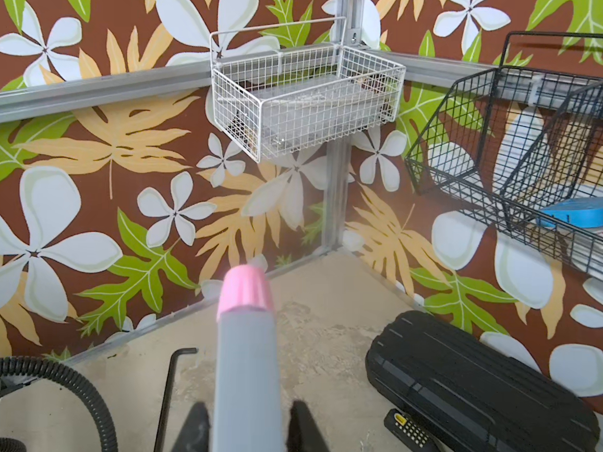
Which is nearer to us in this shot, the point at [326, 43] or the point at [134, 27]? Use a full sentence. Depth-wise, of the point at [326, 43] and the point at [134, 27], the nearer is the point at [134, 27].
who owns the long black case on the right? i can't tell who owns it from a photo.
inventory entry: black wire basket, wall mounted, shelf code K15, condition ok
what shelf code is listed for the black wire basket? K15
What is the depth value of the point at [109, 316]? Use a full sentence. The camera is separated from the point at [109, 316] by 621 mm.
Need depth of the point at [436, 17] from the camera. Use a full sentence. Looking through the camera, the point at [436, 17] is about 543 mm away.
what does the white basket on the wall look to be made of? it looks like it's made of white-coated metal wire.
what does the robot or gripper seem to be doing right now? it seems to be holding up a pale stick-like object with a pink tip, maybe to move it somewhere.
How far into the scene is the spot near [408, 432], counting from the camera? Use a full sentence. From the look of it, the spot near [408, 432] is 486 mm from the camera.
